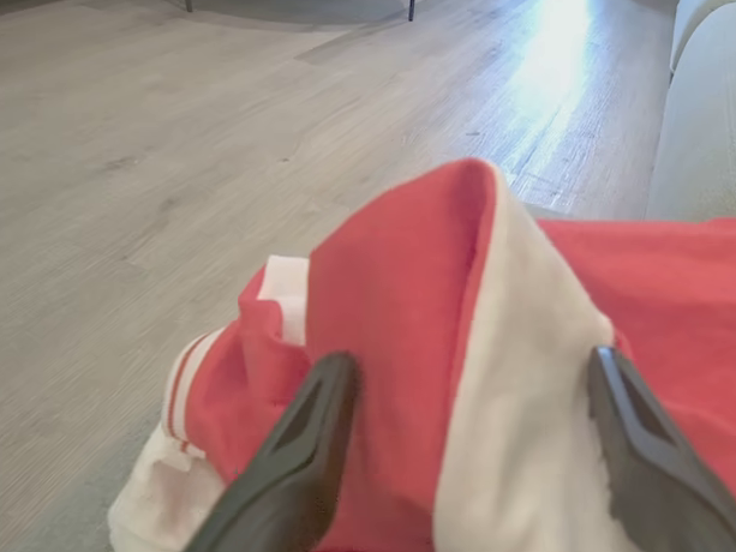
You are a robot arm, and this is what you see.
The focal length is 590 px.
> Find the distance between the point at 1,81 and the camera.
144.0 cm
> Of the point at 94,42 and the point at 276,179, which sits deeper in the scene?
the point at 94,42
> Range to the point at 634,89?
175.2 cm
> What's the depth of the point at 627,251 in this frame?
13.9 cm
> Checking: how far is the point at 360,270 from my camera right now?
11.2 cm
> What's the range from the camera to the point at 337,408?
9.2 cm
